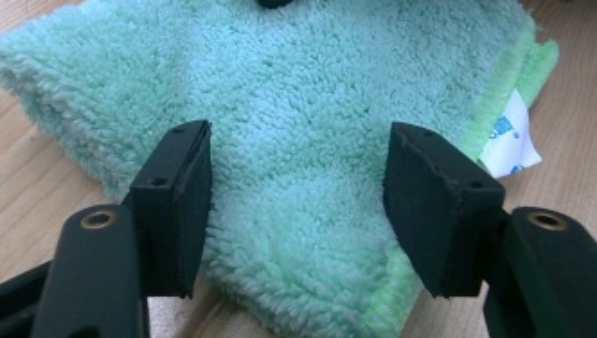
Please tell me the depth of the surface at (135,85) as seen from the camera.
9.6 cm.
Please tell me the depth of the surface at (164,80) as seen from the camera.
10.0 cm.
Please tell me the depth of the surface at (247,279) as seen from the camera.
8.4 cm.
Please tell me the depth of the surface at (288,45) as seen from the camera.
11.1 cm.
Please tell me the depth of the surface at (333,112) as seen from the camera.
10.5 cm.
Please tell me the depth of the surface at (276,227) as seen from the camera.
9.0 cm.
